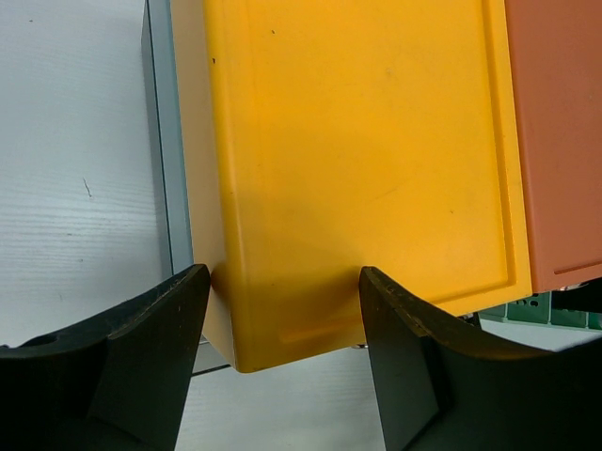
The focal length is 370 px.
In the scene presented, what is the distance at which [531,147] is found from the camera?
0.187 metres

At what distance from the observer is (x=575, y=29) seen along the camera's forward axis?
0.683 ft

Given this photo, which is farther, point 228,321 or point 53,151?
point 53,151

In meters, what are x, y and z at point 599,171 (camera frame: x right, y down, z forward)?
(0.180, -0.036, 0.216)

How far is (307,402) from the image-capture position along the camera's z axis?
0.386 metres

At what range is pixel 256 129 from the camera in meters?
0.133

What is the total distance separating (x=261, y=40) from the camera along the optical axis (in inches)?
5.24

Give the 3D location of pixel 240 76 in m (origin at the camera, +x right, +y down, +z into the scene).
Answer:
(-0.020, -0.055, 0.130)

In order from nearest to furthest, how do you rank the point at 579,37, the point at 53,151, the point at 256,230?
the point at 256,230
the point at 579,37
the point at 53,151

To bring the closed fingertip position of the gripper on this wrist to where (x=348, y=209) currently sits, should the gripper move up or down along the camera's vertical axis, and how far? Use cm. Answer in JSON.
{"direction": "up", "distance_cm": 2.6}

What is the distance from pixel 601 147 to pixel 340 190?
18.3 cm

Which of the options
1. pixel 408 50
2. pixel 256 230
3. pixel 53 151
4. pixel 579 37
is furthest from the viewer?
pixel 53 151

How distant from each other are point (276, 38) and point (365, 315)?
0.353ft

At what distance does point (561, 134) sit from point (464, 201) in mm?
82

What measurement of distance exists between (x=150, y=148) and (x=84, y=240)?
0.321 ft

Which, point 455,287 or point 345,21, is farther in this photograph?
point 455,287

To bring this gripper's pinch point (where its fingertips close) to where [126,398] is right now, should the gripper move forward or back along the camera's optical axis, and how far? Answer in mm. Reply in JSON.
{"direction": "back", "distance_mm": 69}

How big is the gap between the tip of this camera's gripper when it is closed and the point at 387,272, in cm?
4.3

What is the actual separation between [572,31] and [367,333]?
8.37 inches

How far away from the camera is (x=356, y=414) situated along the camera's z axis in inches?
16.14

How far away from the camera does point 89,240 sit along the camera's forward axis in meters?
0.309

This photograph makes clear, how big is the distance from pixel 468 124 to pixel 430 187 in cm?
3.8

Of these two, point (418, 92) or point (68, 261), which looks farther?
point (68, 261)

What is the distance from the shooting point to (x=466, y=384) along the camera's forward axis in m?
0.055

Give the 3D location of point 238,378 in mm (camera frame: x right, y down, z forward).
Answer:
(-57, 143, 357)

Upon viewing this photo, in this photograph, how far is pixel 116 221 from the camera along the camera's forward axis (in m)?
0.318

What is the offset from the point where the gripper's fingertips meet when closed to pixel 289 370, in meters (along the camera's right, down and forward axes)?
(-0.003, 0.127, 0.230)
